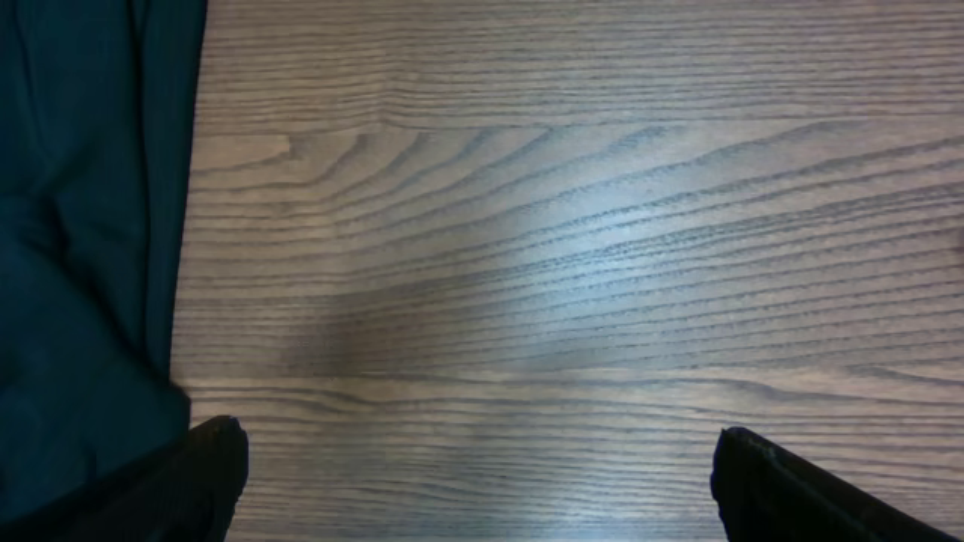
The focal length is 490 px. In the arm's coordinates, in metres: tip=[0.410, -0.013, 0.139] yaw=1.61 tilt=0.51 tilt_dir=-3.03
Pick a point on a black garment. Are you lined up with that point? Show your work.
Black garment: at (98, 54)
Where the gripper would land: (492, 355)
Offset right in the picture ≈ -0.194 m
Offset up in the picture ≈ 0.146 m
Picture right, in the arm's axes = (cos(yaw), sin(yaw)) = (cos(1.61), sin(1.61)) = (-0.039, 0.999)
Picture up, in the arm's axes = (-sin(yaw), cos(yaw)) = (-0.999, -0.039)
Move = offset right × picture right + offset up × picture up = -0.194 × (-0.039, 0.999) + 0.146 × (-0.999, -0.039) = (-0.138, -0.200) m
New position = tip + move = (0.410, -0.013) + (-0.138, -0.200) = (0.272, -0.213) m
Distance to move = √((-0.138)² + (-0.200)²) = 0.243 m
Lined up (within 0.02 m)? 0.243 ≥ 0.02, so no
